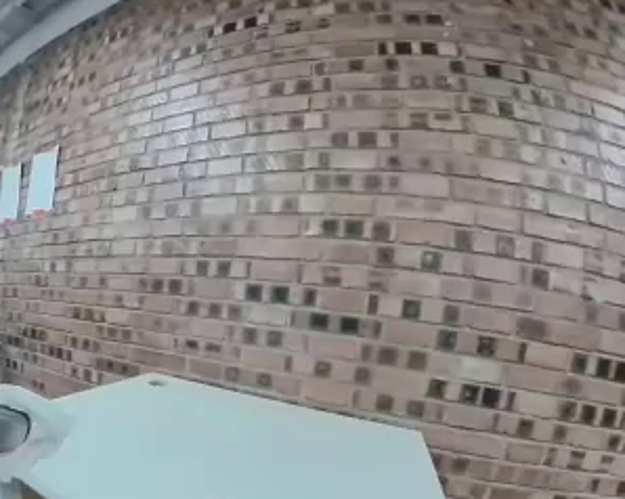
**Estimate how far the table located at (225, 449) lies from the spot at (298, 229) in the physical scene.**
Going straight from the spot at (298, 229) to the table located at (225, 449) covers 58.6 centimetres.

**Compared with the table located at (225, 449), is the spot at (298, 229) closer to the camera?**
No

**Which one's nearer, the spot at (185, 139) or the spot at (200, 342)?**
Looking at the spot at (185, 139) and the spot at (200, 342), the camera sits closer to the spot at (200, 342).

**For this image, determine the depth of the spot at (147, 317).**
Looking through the camera, the spot at (147, 317) is about 90.7 centimetres away.

